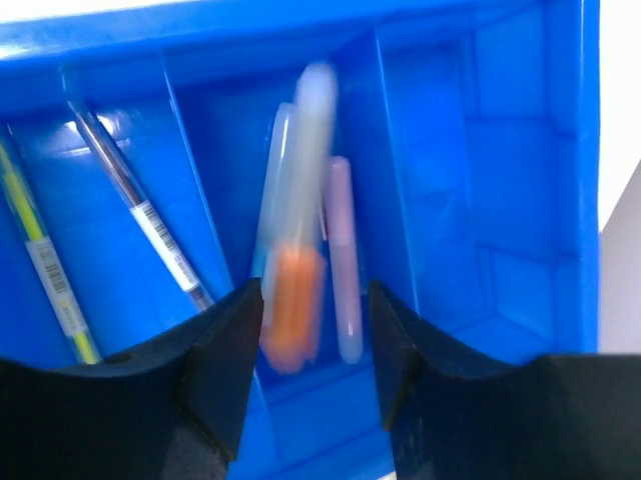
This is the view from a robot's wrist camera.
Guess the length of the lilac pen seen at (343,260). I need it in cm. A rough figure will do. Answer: approximately 12 cm
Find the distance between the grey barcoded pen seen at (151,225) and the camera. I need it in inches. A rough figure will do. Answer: approximately 7 in
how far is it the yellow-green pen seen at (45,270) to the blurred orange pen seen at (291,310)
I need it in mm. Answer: approximately 115 mm
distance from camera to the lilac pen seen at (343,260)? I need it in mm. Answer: approximately 213 mm
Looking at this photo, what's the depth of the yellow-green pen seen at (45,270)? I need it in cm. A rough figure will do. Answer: approximately 18 cm
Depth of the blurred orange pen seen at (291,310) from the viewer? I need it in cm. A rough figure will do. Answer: approximately 18 cm
